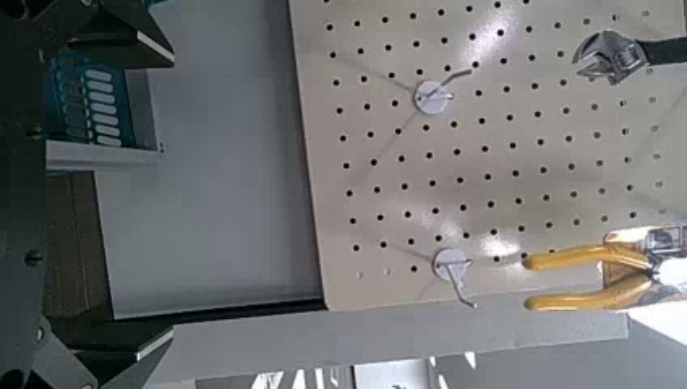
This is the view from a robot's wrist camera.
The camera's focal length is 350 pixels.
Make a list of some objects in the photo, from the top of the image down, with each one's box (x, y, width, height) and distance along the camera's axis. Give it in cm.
1. beige pegboard: [290, 0, 397, 310]; 36.2 cm
2. yellow-handled pliers: [522, 227, 165, 84]; 27.4 cm
3. white hook: [434, 248, 42, 62]; 36.4 cm

